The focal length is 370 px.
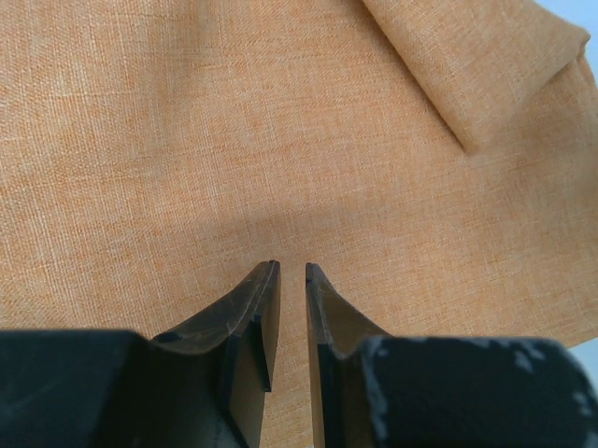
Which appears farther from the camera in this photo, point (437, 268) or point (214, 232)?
point (437, 268)

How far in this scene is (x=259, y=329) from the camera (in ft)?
0.33

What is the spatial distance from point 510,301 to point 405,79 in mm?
190

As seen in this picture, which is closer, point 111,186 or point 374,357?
point 374,357

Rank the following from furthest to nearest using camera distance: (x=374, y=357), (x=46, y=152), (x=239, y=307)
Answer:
1. (x=46, y=152)
2. (x=239, y=307)
3. (x=374, y=357)

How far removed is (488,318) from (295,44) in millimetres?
245

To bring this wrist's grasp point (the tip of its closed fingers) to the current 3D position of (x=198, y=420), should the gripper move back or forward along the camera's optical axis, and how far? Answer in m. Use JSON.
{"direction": "back", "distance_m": 0.091}

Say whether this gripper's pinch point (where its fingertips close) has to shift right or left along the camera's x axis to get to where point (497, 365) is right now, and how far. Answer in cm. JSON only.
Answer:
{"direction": "right", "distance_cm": 2.3}

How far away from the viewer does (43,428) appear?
3.1cm

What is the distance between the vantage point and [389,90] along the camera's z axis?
0.845 feet

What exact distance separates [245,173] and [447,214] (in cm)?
14.9

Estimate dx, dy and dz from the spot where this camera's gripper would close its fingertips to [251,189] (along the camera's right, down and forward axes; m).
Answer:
(-0.025, -0.041, 0.093)

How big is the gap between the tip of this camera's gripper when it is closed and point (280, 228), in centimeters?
9.8

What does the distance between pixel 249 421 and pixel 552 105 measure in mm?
327

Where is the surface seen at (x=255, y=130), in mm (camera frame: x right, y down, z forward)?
(-27, -62, 240)

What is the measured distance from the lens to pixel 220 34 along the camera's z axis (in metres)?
0.23

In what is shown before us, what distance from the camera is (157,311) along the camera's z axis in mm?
229

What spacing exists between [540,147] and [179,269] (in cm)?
28.6

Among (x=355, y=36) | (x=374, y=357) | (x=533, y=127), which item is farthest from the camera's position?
(x=533, y=127)

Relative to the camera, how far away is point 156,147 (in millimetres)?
230

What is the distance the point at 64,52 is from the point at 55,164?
0.07 metres

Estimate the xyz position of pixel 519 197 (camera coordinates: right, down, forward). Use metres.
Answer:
(0.174, -0.023, 0.289)

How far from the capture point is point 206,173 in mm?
237

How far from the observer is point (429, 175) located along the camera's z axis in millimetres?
266

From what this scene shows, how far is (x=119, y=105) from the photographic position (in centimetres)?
22.4

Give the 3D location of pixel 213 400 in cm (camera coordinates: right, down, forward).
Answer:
(-1.4, 2.9, 6.1)
